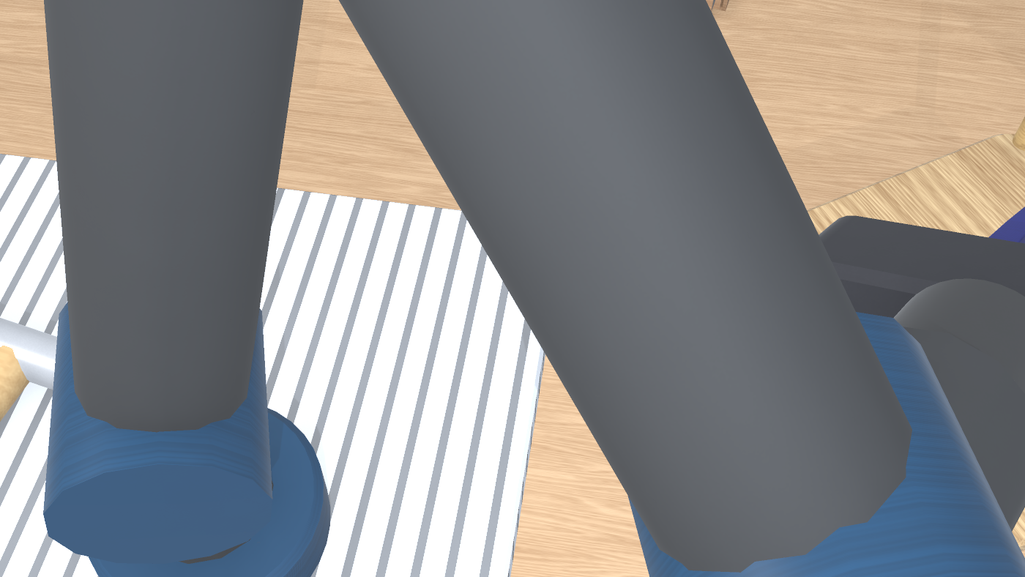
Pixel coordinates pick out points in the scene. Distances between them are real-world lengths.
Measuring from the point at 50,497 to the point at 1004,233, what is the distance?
0.372 metres

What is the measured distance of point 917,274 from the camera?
1.180 ft

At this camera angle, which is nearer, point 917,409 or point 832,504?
point 832,504

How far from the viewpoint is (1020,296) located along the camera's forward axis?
1.083ft

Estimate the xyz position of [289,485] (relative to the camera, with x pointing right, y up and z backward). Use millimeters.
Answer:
(-105, -93, -512)

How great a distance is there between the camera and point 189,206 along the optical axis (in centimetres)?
30.6

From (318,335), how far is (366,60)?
157.6 centimetres

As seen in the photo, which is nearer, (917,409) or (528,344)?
(917,409)

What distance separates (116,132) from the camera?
0.929ft

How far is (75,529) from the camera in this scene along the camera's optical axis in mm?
414

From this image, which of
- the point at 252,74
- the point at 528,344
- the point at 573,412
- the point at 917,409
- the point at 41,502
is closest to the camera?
the point at 917,409

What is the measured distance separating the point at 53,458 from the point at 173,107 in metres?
0.194

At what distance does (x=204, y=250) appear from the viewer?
0.323 meters

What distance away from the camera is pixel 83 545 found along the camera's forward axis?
426 mm

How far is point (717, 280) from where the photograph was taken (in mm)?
208

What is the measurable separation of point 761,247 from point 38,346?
46.4 cm

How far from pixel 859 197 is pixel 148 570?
1017 millimetres

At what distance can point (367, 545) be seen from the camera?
0.532 meters

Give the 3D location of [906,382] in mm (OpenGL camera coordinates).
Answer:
(92, -22, -253)

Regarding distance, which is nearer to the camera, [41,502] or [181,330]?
[181,330]

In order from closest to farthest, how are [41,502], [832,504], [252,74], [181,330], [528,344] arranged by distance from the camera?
[832,504], [252,74], [181,330], [41,502], [528,344]

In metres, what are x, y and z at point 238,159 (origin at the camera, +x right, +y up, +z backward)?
(-0.076, 0.036, -0.301)

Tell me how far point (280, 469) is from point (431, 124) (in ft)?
1.120
